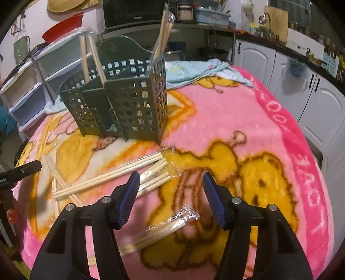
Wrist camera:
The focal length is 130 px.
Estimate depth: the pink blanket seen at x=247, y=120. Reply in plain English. The camera's distance to the pink blanket seen at x=247, y=120 comes out to 0.226 metres.
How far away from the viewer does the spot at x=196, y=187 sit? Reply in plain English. The spot at x=196, y=187 appears at a camera distance of 0.153 metres.
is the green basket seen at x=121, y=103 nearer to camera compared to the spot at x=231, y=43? yes
